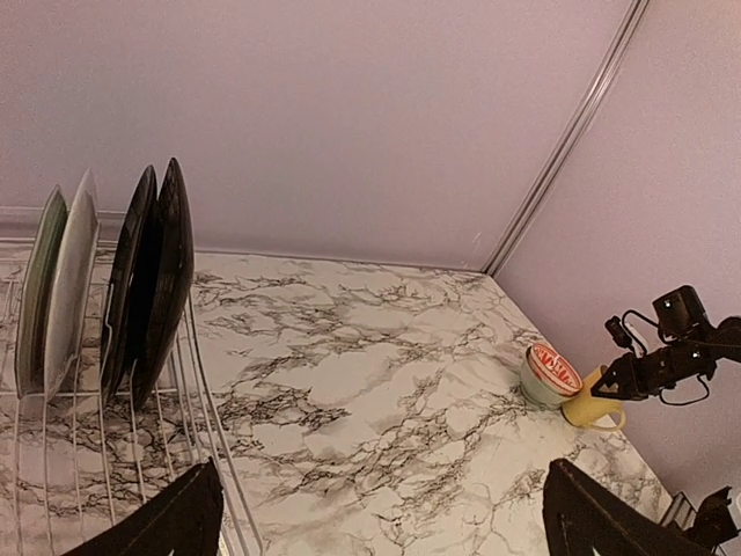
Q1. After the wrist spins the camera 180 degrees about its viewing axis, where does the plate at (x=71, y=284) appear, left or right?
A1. Right.

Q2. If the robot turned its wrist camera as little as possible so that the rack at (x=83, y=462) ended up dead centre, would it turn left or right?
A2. Left.

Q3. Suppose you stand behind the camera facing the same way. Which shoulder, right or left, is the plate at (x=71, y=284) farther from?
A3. Right.

